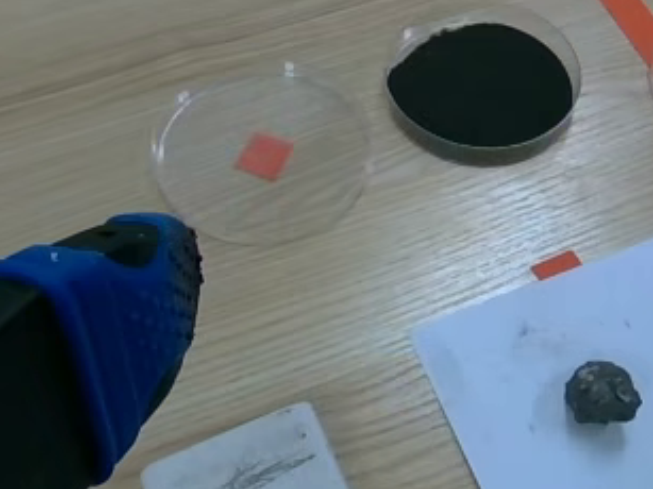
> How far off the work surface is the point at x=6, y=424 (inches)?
8.3in
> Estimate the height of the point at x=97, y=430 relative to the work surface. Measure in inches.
7.8in
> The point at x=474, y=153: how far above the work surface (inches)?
0.0in
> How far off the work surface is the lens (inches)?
11.4in
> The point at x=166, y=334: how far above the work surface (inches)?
7.7in
